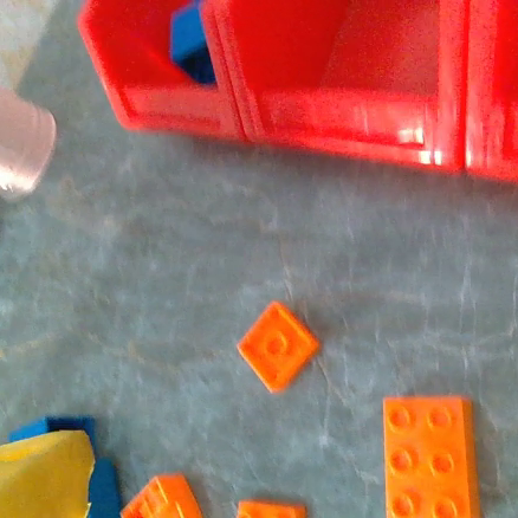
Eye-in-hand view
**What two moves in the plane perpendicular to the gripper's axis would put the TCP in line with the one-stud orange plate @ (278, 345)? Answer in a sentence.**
It's 2.3 cm left and 5.8 cm down in the gripper's frame.

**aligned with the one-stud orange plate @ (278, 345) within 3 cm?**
no

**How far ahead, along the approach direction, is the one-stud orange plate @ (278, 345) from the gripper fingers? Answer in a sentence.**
It's 12.5 cm.

